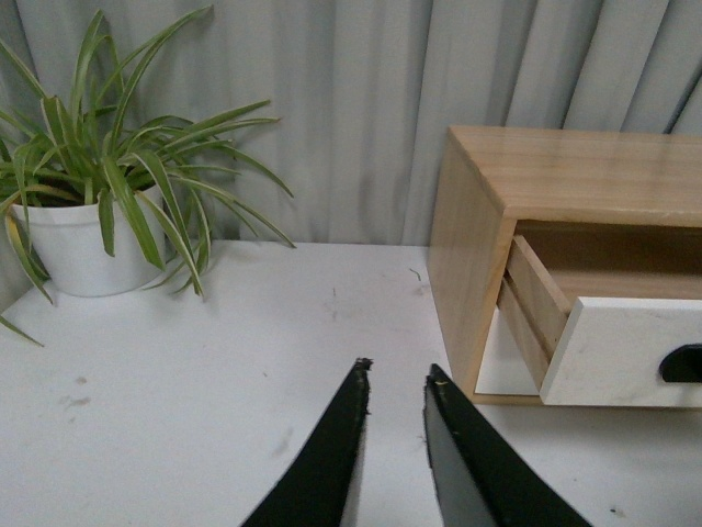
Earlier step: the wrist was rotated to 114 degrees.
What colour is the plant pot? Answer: The plant pot is white.
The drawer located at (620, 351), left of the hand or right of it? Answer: right
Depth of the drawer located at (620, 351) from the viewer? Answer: roughly 255 mm
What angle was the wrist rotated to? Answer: 114 degrees
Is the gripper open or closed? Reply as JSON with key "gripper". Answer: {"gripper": "open"}
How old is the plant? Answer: The photo can't show how old the plant is.
